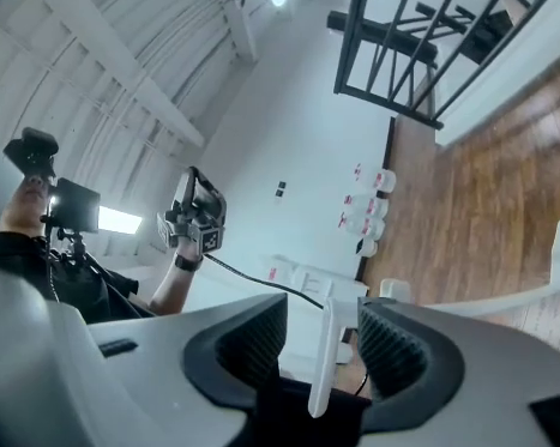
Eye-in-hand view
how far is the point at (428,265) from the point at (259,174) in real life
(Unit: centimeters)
216.7 cm
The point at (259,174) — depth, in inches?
95.1 in
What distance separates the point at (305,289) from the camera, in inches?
77.4 in
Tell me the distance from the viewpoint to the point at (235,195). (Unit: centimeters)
243.7 cm
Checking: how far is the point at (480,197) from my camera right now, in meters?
0.596 m
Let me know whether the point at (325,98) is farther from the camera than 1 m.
Yes
